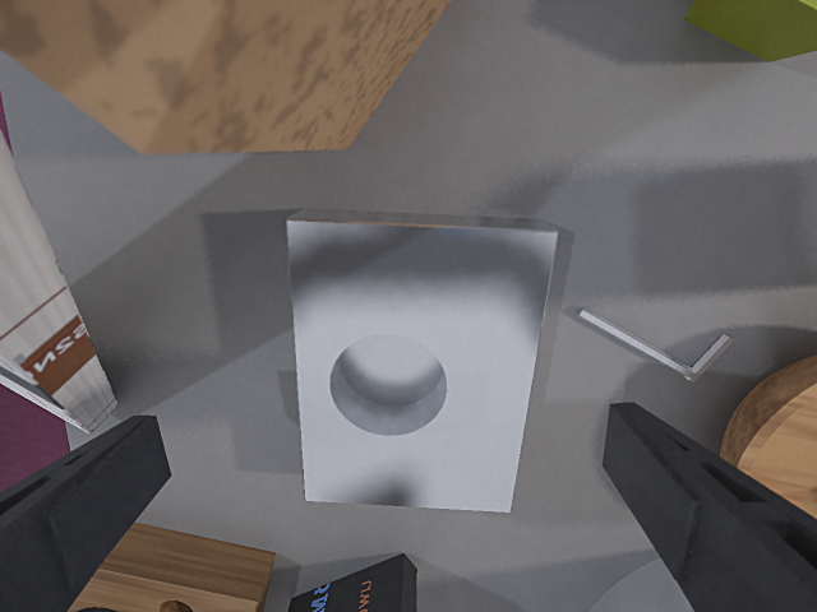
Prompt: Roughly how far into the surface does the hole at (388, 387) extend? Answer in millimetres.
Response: 15

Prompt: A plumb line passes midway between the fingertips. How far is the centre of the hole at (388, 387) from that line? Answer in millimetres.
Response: 2

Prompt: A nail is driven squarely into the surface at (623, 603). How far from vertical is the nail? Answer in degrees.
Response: 90

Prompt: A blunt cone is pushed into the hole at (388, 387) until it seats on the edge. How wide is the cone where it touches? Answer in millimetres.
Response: 33

